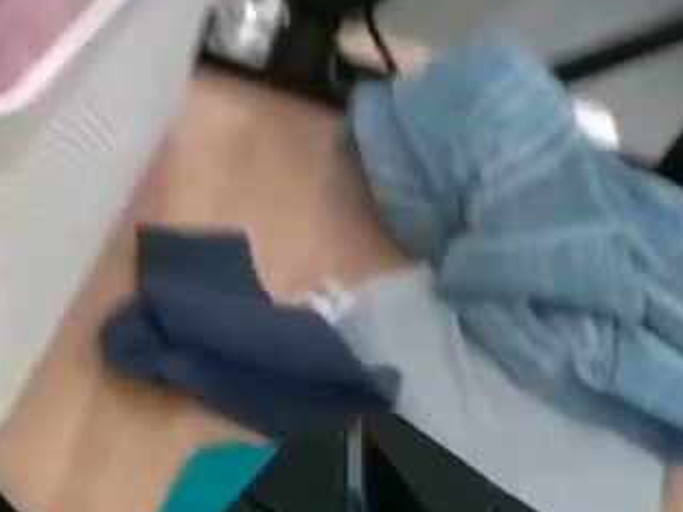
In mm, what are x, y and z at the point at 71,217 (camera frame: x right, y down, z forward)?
(-124, -18, 317)

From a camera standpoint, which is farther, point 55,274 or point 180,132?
point 180,132

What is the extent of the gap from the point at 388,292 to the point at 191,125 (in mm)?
227

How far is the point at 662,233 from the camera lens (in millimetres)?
509

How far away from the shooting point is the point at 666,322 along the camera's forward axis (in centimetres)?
50.0

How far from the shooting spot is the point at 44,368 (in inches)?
14.84

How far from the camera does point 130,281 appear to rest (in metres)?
0.443

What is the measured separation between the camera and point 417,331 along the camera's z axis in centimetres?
47.5

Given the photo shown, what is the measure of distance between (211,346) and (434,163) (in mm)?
218

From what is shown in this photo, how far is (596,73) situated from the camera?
2.077 ft

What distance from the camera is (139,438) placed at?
0.368 m

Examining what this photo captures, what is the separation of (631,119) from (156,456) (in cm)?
300.5

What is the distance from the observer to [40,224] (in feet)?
0.872

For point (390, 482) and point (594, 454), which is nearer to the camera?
point (390, 482)

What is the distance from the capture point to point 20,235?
0.247 meters

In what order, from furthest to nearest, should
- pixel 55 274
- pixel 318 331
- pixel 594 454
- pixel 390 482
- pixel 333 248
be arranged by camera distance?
pixel 333 248 > pixel 594 454 > pixel 318 331 > pixel 55 274 > pixel 390 482

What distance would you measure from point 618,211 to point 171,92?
0.312 meters

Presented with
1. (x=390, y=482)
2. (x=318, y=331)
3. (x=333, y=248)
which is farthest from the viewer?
(x=333, y=248)

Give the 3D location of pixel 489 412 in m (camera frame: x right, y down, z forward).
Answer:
(0.094, 0.101, 0.460)

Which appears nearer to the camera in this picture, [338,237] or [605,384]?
[605,384]

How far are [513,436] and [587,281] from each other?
11.3cm

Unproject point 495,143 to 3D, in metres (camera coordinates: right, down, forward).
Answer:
(0.104, -0.076, 0.501)

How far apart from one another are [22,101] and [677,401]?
432 mm
